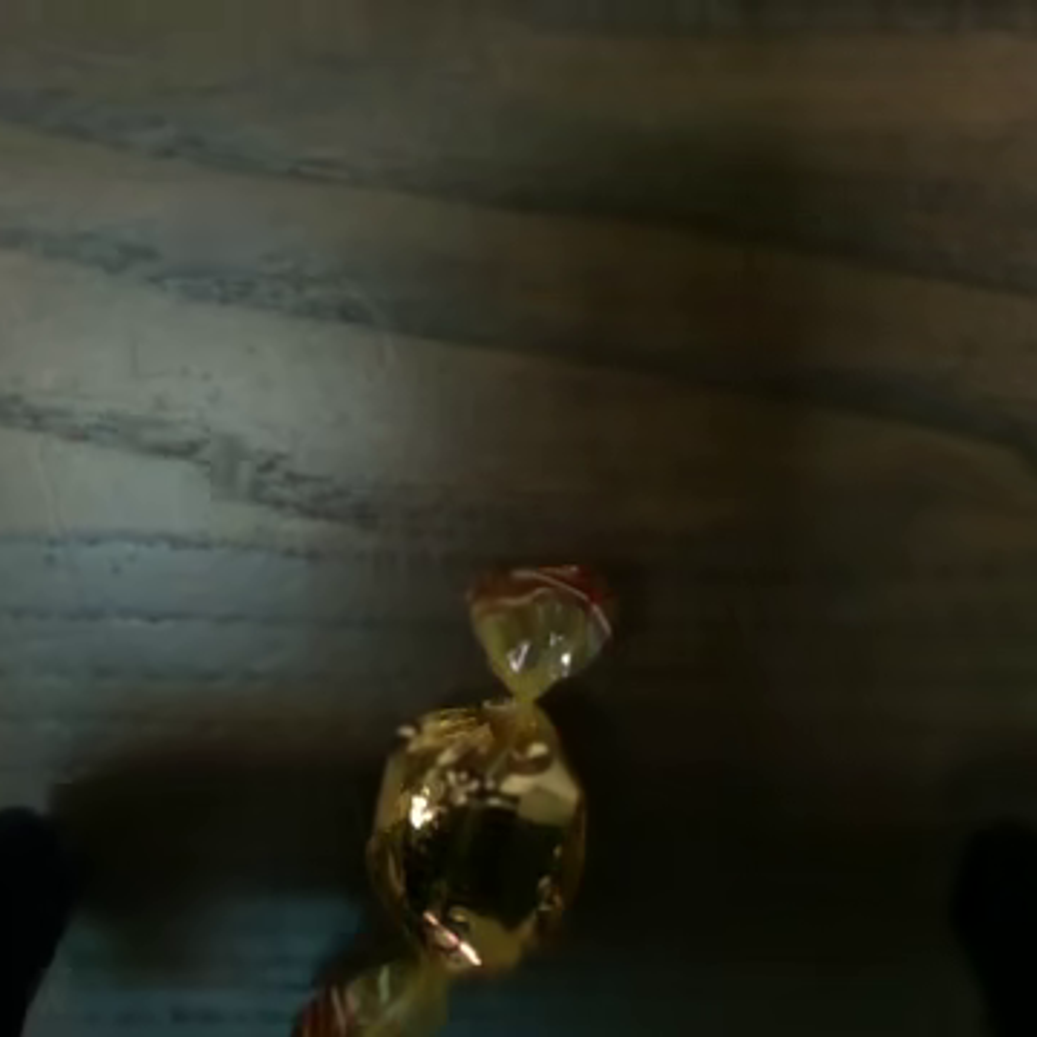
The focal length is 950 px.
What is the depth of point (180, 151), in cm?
9.5
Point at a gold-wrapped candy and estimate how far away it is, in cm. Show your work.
Location: (479, 822)
Edges: (384, 782), (582, 851)
Span in the image = √((582 − 384)² + (851 − 782)²) = 210 px
Physical span ≈ 2.1 cm
Depth = focal length × physical span / span in the image = 950 × 2.1 / 210 = 9.5 cm
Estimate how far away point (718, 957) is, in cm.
10.6
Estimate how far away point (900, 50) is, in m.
0.096
